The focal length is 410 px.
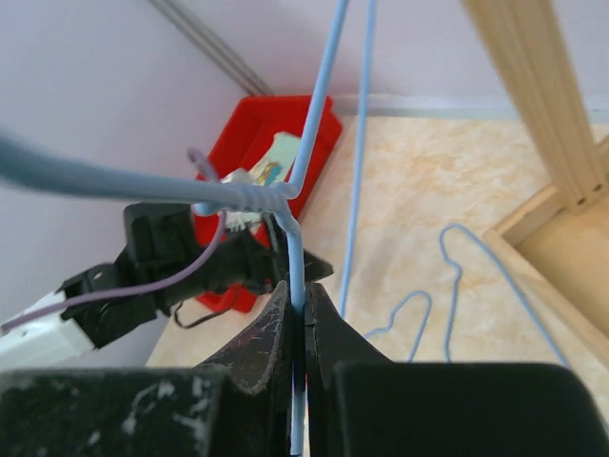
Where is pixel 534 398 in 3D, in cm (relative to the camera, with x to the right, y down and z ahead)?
(1.8, 1.3, 3.2)

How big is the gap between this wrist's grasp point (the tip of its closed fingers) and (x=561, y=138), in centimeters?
34.2

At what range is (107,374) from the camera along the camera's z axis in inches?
1.32

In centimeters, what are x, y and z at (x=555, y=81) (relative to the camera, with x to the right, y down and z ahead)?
(20.0, -11.7, 32.0)

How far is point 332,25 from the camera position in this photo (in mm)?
652

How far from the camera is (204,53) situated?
87.5 centimetres

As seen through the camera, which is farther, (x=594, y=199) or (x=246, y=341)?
(x=594, y=199)

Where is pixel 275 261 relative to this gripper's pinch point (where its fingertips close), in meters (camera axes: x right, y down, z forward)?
(-0.034, 0.017, 0.341)

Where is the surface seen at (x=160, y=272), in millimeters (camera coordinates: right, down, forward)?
(-156, 48, 449)

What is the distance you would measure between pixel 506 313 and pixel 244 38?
0.695 metres

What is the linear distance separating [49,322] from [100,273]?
0.212 feet

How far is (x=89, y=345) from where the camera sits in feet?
1.382

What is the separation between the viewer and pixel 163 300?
1.481ft

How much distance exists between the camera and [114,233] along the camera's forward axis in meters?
0.829

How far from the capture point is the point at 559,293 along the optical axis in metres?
0.410

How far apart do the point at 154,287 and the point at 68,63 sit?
51.0 centimetres

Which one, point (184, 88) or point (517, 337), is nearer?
point (517, 337)

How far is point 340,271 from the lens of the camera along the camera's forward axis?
66.2 cm

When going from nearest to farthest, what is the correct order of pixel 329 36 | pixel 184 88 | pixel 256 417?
pixel 256 417, pixel 329 36, pixel 184 88

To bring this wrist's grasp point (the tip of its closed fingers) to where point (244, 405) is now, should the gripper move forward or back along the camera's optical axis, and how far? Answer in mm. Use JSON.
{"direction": "back", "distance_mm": 105}

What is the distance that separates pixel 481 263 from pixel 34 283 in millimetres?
754

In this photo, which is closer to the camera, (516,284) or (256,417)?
(256,417)

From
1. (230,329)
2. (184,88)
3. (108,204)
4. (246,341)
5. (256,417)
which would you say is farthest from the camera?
(184,88)

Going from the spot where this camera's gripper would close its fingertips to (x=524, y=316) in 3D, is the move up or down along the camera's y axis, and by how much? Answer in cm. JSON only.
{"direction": "down", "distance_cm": 8.1}

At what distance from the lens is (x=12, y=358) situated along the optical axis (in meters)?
0.398

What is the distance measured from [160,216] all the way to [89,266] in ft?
1.527

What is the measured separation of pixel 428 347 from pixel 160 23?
2.486 ft
